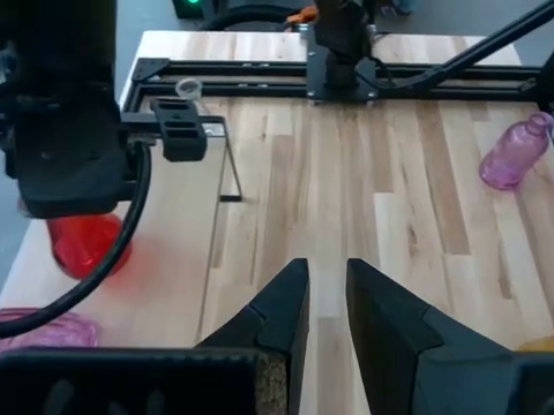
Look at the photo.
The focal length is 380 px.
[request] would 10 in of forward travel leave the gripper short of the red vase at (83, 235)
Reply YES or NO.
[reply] NO.
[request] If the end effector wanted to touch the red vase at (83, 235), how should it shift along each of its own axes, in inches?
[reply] 7.9 in to the left, 3.1 in down and 8.1 in forward.
